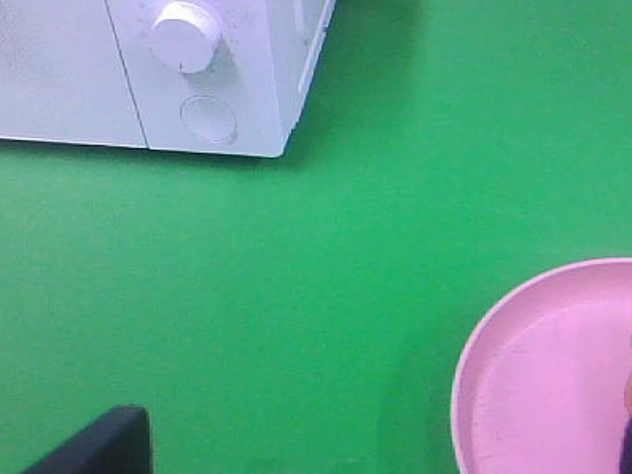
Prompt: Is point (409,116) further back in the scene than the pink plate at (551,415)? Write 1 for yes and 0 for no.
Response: 1

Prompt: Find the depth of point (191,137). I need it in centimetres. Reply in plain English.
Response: 53.3 cm, roughly.

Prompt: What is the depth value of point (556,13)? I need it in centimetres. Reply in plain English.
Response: Roughly 66.1 cm.

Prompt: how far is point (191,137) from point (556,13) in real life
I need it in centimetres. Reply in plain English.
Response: Somewhere around 33.4 cm.

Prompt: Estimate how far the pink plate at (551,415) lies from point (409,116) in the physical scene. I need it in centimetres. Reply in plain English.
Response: They're about 26.2 cm apart.

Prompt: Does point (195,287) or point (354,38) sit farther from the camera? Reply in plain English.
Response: The more distant is point (354,38).

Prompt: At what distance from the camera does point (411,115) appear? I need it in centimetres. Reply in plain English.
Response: Approximately 58.0 cm.

